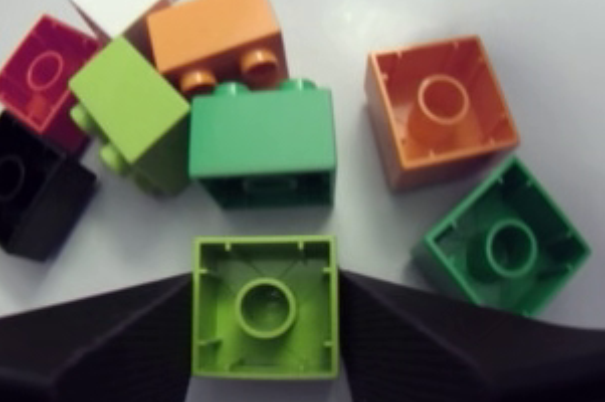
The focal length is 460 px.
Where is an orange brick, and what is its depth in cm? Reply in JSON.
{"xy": [214, 33], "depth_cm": 10.8}
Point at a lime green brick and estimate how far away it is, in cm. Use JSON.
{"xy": [133, 113], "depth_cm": 10.4}
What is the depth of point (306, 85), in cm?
10.4
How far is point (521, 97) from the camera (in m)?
0.126
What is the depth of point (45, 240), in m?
0.117
